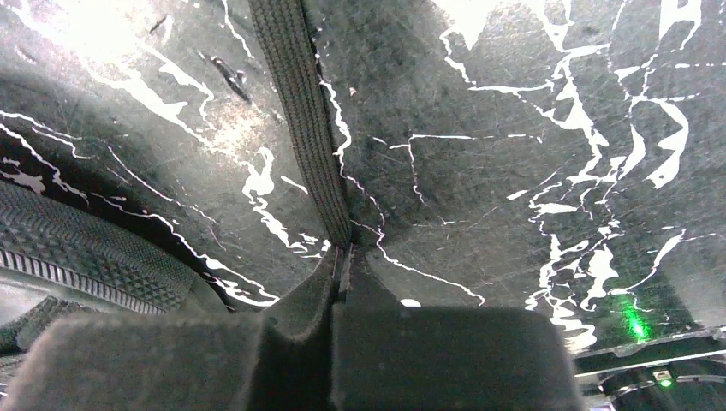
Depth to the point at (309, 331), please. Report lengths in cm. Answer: 6.2
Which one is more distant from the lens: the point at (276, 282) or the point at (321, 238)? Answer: point at (276, 282)
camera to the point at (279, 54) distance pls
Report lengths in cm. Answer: 9.1
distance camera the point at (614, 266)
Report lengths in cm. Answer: 15.3
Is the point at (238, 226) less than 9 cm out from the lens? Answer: No
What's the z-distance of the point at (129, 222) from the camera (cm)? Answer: 14.2
